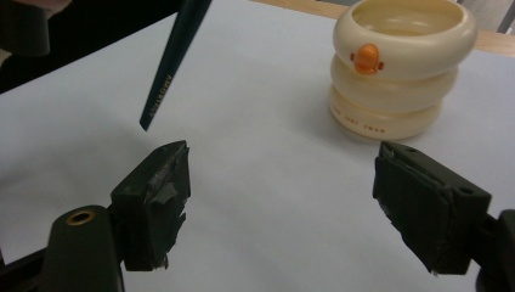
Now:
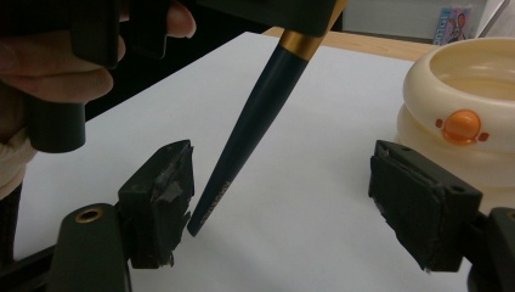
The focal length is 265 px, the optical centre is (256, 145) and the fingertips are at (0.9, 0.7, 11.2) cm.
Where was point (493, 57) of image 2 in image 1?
[404, 11]
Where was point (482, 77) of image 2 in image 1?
[399, 29]
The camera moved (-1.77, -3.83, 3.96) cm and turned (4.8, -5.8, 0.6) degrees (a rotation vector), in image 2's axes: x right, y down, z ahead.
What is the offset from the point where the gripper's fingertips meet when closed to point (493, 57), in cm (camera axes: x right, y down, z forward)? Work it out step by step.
Same point in image 1: (404, 11)
Lens distortion: small
With the camera's turn undone = (404, 11) rotated by (-4.8, 5.8, -0.6) degrees = (433, 29)
Disparity in x = 433 - 493 = -60 px
Pixels from centre = 433 - 256 = 177 px
Depth = (focal length * move right - pixels from centre * move ahead) / disparity = (265 * (-1.77) - 177 * 3.96) / (-60) = (-469.05 - 700.92) / (-60) = -1169.97 / (-60) = 19.5 cm
Right of the camera: about 17.6 cm
Down from the camera: about -6.5 cm
From the fingertips = (right, down, depth) - fingertips = (17.6, -6.5, 19.5) - (0.9, 0.7, 11.2) = (16.7, -7.2, 8.3) cm
Is that point where the fingertips would close? no
